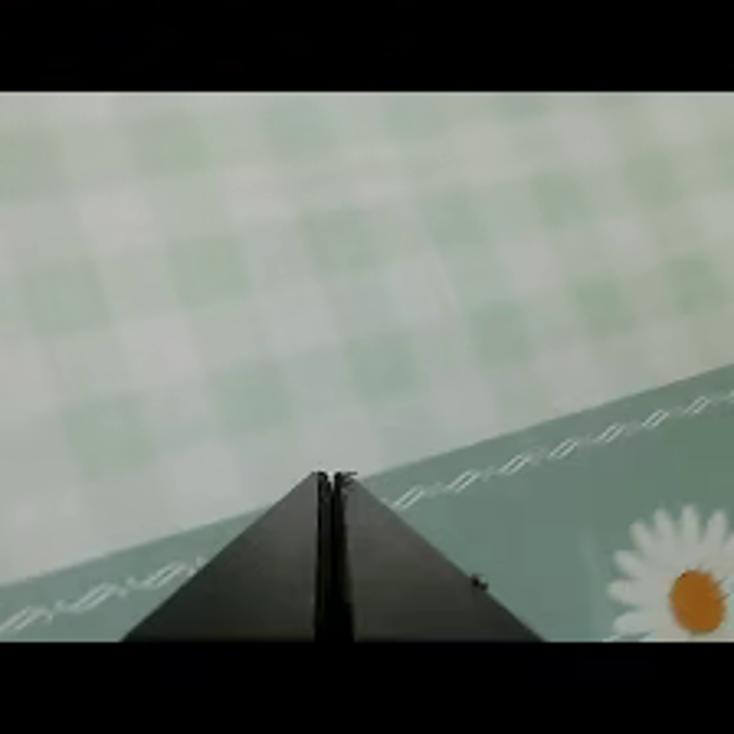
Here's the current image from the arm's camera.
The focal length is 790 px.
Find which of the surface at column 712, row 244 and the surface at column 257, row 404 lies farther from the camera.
the surface at column 712, row 244
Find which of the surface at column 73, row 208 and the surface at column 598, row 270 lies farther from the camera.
the surface at column 598, row 270
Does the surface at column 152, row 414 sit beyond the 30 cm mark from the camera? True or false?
true
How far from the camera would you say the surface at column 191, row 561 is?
~38.7 cm
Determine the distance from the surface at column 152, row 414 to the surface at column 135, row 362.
~2.8 cm
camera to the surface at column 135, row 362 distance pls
~39.9 cm
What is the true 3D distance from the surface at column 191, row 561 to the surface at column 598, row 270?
~29.8 cm
